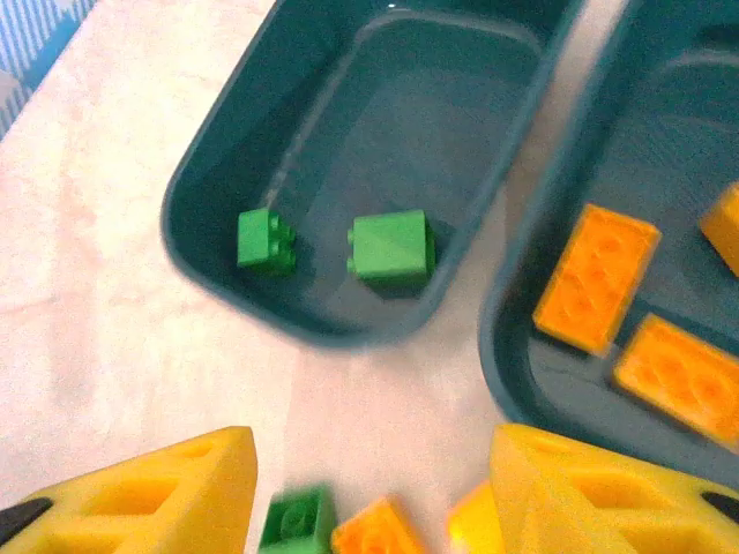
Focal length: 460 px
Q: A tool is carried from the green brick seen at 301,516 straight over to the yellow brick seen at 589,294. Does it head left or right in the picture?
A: Right.
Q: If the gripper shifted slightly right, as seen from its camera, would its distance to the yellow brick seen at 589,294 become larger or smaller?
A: Smaller.
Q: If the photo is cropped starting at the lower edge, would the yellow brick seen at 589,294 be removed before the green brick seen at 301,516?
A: No.
